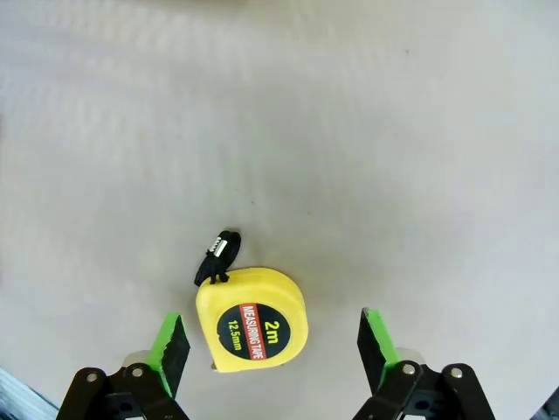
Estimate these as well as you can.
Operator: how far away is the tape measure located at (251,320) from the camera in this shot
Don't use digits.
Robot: eighteen centimetres
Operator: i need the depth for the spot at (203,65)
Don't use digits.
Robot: sixteen centimetres
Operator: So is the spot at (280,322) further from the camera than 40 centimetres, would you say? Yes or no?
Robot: no
